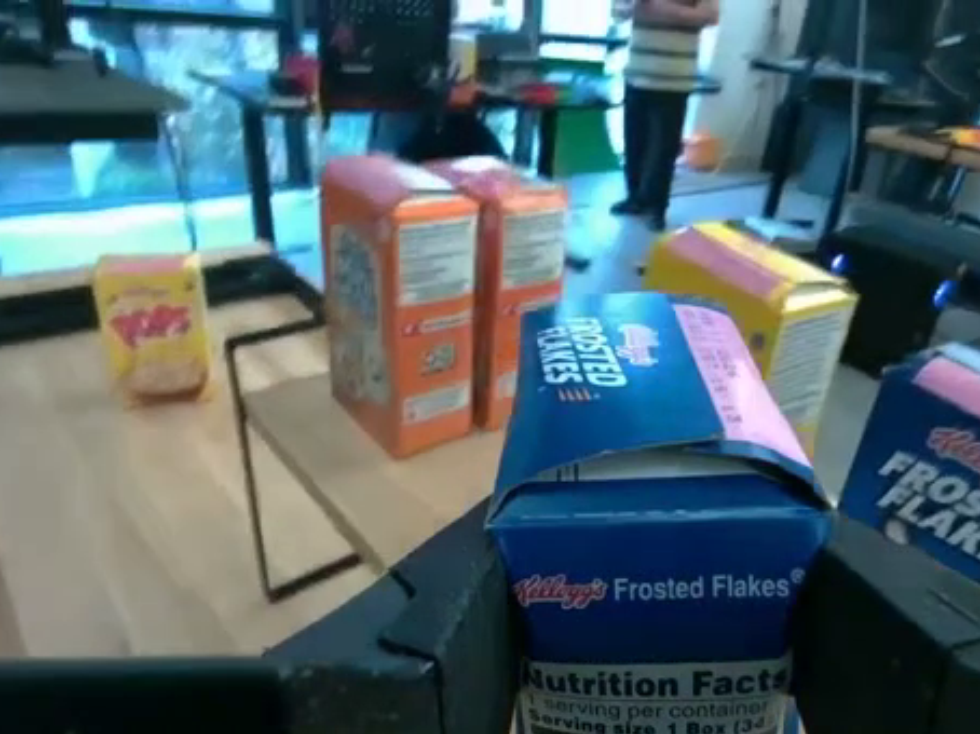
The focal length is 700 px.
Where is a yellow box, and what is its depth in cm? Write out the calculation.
Location: (147, 288)
Opposite edges: (146, 256), (159, 400)
Size in the image = sqrt((159 - 146)**2 + (400 - 256)**2) = 145 px
True size ~ 12.5 cm
Distance = focal length * true size / size in the image = 700 * 12.5 / 145 = 60.3 cm
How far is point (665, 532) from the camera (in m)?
0.081
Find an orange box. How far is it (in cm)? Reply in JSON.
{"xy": [396, 214], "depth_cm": 27.5}
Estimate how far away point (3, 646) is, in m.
0.385
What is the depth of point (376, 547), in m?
0.284
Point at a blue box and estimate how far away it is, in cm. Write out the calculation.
Location: (661, 514)
Opposite edges: (493, 535), (825, 535)
Size in the image = 825 - 493 = 332 px
True size ~ 3.9 cm
Distance = focal length * true size / size in the image = 700 * 3.9 / 332 = 8.2 cm
